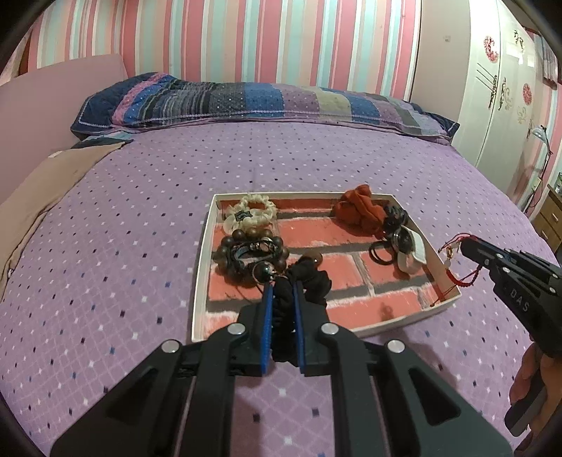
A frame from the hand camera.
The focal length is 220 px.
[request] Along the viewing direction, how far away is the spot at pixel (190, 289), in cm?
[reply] ~24.0 centimeters
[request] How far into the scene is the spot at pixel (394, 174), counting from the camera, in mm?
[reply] ~533 millimeters
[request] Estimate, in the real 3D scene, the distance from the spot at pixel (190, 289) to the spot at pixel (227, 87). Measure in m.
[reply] ~1.111 meters
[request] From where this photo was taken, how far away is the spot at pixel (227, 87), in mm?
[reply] ~949 millimeters
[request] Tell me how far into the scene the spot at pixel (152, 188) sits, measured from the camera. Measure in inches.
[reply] ~15.9 inches
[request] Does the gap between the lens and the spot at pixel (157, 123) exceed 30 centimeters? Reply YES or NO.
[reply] YES
